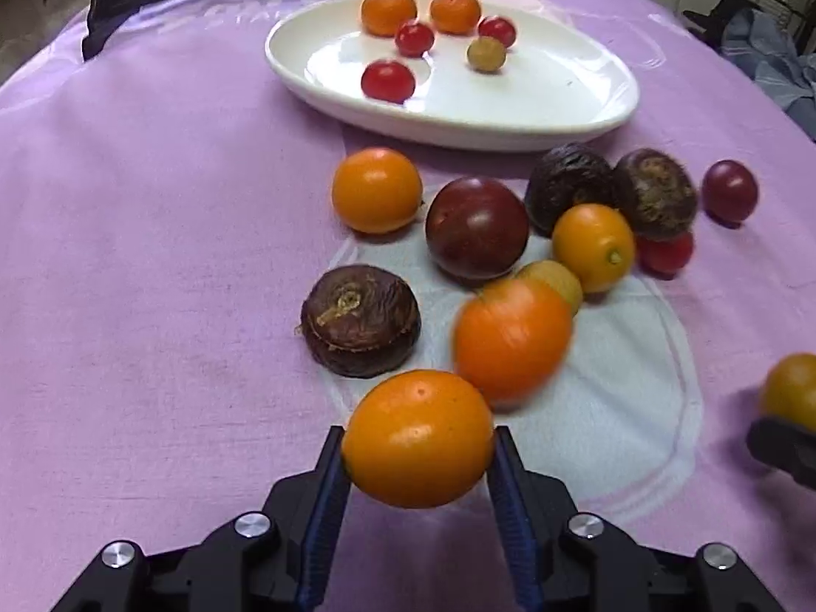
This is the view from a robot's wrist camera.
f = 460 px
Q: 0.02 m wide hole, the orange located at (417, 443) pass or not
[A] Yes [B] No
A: [B]
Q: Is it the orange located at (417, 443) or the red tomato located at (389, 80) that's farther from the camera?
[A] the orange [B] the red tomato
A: [B]
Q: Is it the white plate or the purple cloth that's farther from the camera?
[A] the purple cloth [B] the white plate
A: [B]
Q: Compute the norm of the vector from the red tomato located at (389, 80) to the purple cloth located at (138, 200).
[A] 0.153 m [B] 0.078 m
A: [A]
